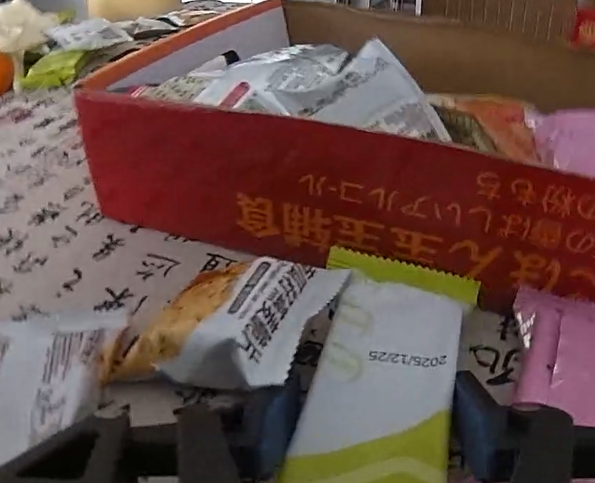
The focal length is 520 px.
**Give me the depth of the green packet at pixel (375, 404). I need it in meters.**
Roughly 0.121 meters.

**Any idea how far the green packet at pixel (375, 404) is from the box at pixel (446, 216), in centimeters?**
About 8.3 centimeters, straight-line.

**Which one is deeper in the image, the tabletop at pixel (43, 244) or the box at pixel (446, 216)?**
It would be the tabletop.

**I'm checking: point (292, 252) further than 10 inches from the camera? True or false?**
False.

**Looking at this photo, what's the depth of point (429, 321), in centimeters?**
14.6 centimeters or so.

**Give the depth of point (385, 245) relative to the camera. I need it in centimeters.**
Estimated at 19.9 centimeters.

